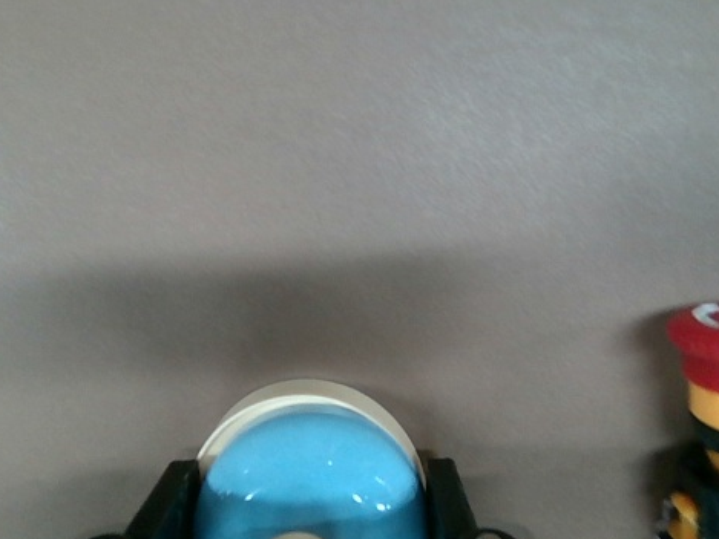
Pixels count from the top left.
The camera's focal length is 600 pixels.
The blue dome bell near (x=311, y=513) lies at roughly 12.5 cm from the camera.
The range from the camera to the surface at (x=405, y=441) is 14.7 cm.
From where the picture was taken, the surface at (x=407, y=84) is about 14.7 cm away.
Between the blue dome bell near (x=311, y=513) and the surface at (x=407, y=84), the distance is 10.2 cm.
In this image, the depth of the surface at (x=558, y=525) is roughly 15.3 cm.
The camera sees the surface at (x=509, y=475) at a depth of 15.3 cm.
